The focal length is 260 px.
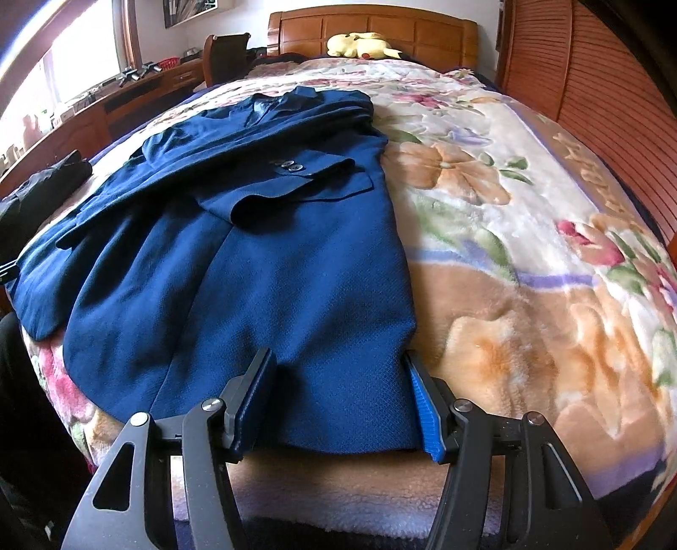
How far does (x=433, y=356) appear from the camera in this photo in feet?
0.428

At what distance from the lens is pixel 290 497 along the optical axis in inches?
3.34

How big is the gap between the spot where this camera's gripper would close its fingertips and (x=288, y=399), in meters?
0.034

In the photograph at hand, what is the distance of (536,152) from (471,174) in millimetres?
230

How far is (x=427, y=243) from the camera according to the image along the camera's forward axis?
0.615ft

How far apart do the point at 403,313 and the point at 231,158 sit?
8.86 inches

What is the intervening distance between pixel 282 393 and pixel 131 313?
11.6 centimetres

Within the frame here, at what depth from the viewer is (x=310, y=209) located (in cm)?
19.8

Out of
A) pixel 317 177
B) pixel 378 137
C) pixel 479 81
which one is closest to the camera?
pixel 317 177

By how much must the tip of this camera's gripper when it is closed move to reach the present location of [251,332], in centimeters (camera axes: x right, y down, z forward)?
(-4.7, -1.4, 0.1)

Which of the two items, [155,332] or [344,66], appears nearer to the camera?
[155,332]

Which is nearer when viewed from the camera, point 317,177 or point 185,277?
point 185,277

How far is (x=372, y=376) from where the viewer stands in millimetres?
108

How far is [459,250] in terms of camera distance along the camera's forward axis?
7.19 inches

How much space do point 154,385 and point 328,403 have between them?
9.4 cm

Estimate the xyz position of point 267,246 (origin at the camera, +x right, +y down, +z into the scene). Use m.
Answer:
(-0.049, -0.029, 0.172)

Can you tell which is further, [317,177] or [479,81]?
[479,81]

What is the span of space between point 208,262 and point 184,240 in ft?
0.122

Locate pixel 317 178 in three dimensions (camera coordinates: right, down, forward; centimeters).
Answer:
(-2.1, -9.8, 22.1)

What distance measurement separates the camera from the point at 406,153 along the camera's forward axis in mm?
291

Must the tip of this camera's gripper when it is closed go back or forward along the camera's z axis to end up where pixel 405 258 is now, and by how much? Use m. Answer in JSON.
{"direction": "forward", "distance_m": 0.030}

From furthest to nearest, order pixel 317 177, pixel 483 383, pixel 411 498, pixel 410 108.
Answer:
pixel 410 108, pixel 317 177, pixel 483 383, pixel 411 498

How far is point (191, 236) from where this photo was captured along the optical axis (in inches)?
6.91

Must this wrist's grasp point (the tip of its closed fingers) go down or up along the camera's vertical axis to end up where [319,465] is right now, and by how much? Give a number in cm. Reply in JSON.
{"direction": "down", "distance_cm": 3.9}

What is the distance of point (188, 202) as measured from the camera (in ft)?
0.667

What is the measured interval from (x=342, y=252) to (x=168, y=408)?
134 mm

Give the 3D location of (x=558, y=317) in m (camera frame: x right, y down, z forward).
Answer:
(0.154, 0.020, 0.139)
